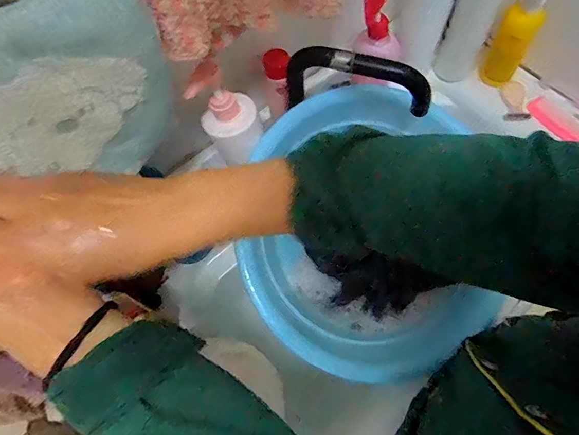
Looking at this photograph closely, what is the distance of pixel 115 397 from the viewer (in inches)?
9.53

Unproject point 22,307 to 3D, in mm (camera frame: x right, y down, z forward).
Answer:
(-161, 53, 252)

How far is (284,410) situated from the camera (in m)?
0.656

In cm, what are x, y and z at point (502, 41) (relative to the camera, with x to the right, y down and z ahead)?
(33.6, -27.8, 54.3)

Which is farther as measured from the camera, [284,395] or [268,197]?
[284,395]

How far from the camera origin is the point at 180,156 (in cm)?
53.7

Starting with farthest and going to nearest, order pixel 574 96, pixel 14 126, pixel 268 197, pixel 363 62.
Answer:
pixel 574 96, pixel 363 62, pixel 14 126, pixel 268 197

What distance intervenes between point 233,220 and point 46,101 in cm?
16.2

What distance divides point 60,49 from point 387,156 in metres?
0.229

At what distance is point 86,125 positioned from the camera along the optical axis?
30.0 cm

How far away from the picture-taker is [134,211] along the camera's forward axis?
227 millimetres

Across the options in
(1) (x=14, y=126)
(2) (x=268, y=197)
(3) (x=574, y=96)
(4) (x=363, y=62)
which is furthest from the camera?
(3) (x=574, y=96)

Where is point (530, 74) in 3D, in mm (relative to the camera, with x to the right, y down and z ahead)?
(434, -258, 620)

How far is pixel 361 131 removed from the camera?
0.798 ft

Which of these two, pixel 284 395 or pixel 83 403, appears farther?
pixel 284 395

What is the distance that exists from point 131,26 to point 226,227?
16.4cm

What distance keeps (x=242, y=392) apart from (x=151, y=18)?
27.6cm

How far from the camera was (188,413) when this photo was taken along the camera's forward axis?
0.808 ft

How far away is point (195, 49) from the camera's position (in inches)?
12.06

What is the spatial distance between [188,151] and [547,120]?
22.66 inches

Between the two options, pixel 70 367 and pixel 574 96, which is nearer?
pixel 70 367

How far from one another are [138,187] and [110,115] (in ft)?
0.358

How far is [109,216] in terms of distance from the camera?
22.6 centimetres
